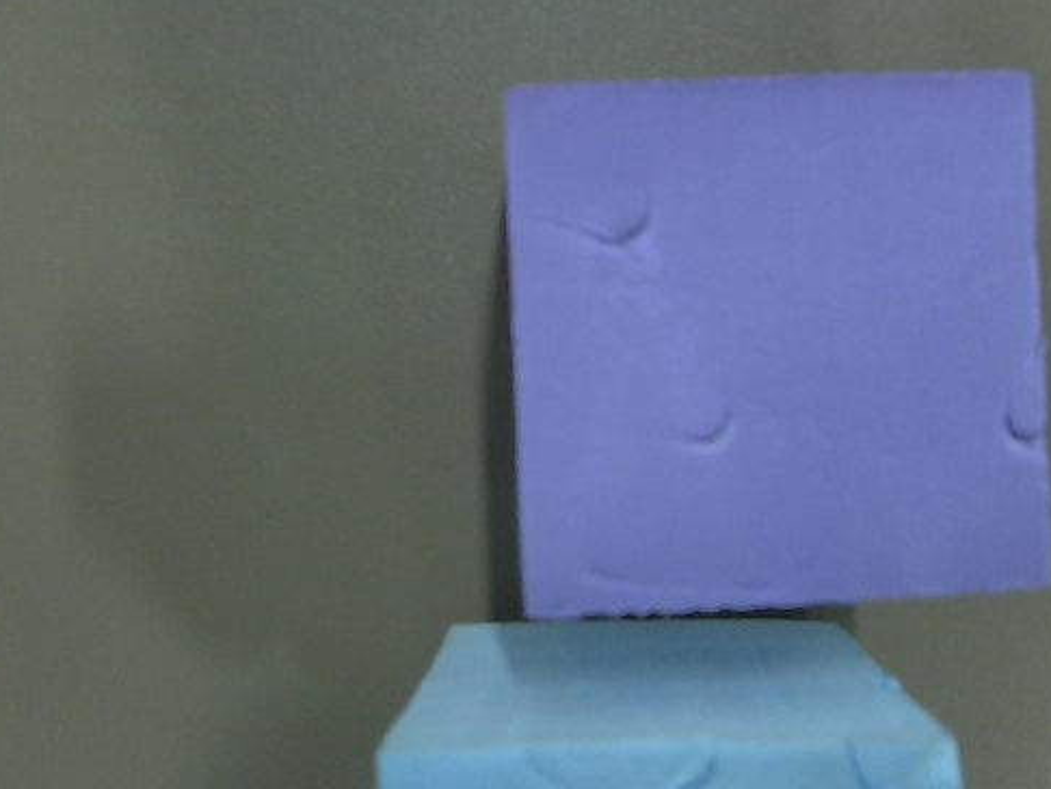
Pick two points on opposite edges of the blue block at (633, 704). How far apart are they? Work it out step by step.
Physical size ≈ 5.7 cm
Edges: (407, 704), (918, 704)
Size in the image = 918 - 407 = 511 px
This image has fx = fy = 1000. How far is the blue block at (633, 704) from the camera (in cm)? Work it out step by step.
Depth = focal length · physical size / size in the image = 1000 · 5.7 / 511 = 11.2 cm
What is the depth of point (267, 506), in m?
0.16
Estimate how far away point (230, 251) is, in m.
0.16
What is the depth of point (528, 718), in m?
0.11
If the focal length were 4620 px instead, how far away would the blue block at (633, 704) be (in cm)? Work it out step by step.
Depth = focal length · physical size / size in the image = 4620 · 5.7 / 511 = 51.5 cm
